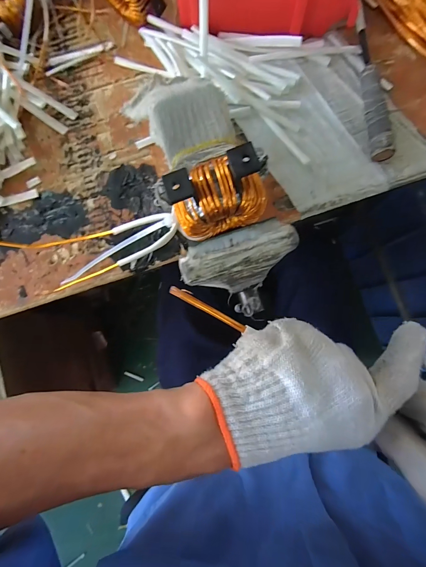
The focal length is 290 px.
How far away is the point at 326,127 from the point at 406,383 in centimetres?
35.4

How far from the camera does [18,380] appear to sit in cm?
64.6

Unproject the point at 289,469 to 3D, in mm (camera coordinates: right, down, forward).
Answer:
(92, 225, 345)

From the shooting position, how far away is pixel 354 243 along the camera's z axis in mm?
1081

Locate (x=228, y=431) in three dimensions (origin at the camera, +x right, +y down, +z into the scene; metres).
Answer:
(0.009, 0.087, 0.168)

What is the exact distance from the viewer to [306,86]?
0.407 metres

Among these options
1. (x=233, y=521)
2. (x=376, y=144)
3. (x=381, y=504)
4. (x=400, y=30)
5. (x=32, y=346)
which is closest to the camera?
(x=233, y=521)

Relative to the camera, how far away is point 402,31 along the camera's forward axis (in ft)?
1.358

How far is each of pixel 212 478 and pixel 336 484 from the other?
0.501 feet

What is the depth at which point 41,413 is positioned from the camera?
0.174m

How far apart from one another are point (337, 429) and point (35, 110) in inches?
20.57

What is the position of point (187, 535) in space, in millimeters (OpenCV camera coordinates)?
(-23, 224, 254)

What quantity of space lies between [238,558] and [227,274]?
25.0 cm

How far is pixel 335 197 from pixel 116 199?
0.300 m

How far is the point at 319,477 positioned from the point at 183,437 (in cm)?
27.5

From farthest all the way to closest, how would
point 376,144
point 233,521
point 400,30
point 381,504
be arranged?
point 400,30
point 376,144
point 381,504
point 233,521

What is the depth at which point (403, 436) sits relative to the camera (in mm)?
209

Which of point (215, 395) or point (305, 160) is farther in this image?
point (305, 160)

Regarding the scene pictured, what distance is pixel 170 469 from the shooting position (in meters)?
0.167

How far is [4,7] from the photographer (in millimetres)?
398

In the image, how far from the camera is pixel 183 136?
28.0cm

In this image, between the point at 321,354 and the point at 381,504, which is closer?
the point at 321,354

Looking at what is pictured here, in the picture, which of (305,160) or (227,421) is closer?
(227,421)
